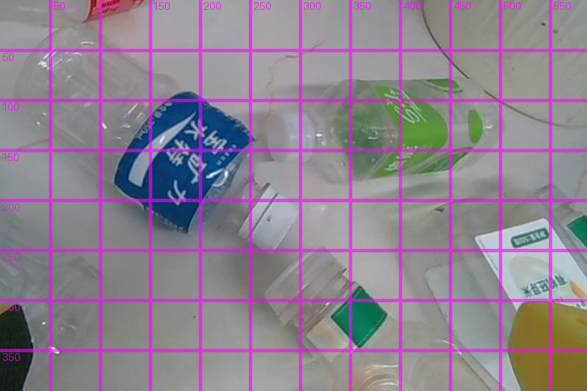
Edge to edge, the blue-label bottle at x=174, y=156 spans 0.061 meters.
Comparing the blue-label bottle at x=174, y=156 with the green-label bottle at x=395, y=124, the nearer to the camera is the blue-label bottle.
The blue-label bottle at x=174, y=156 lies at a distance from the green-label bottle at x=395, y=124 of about 0.140 meters.
